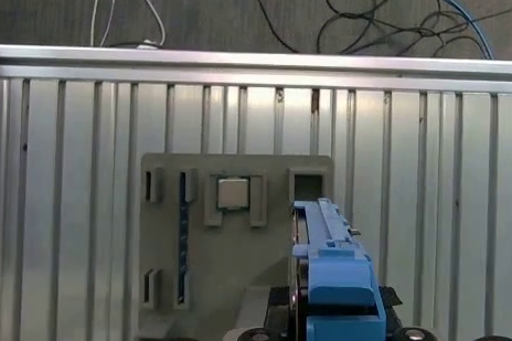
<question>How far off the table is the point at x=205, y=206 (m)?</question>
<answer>0.018</answer>
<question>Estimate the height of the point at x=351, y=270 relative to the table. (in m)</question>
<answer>0.355</answer>
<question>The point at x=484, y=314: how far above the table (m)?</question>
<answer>0.000</answer>
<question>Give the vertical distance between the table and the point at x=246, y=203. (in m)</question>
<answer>0.015</answer>
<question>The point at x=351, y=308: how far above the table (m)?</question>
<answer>0.360</answer>
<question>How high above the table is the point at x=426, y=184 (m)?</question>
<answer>0.000</answer>
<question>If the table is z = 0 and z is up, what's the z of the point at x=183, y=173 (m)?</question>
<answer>0.027</answer>
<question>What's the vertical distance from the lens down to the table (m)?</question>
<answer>0.484</answer>
